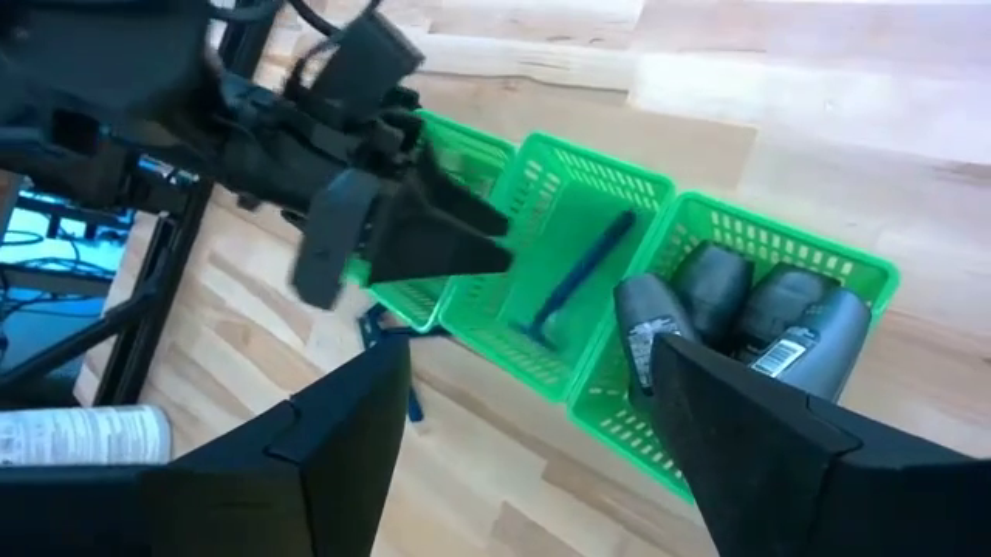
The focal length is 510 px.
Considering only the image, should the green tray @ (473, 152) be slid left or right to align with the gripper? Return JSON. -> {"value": "right"}
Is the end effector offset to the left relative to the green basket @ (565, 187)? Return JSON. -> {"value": true}
